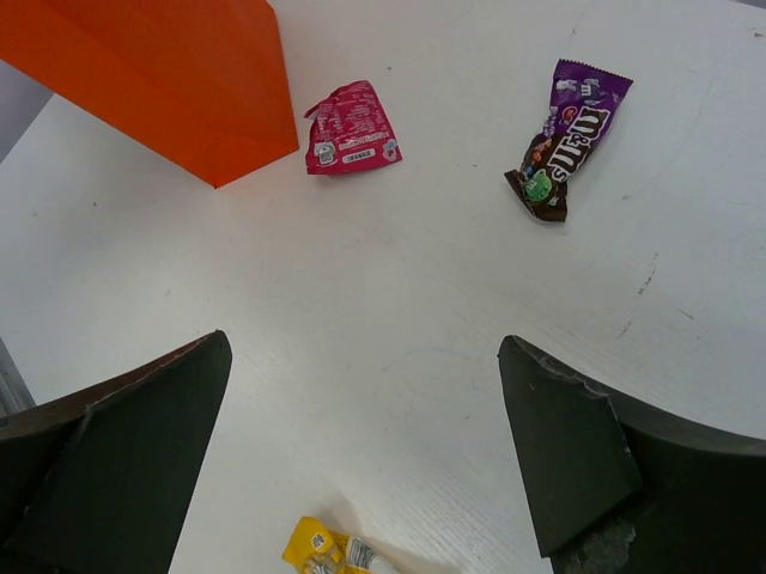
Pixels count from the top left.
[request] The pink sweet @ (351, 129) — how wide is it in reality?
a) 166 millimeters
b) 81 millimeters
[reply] b
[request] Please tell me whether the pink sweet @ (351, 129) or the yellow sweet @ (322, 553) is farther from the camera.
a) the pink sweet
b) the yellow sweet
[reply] a
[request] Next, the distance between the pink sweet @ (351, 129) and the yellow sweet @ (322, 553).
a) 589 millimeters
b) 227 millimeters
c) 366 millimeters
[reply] c
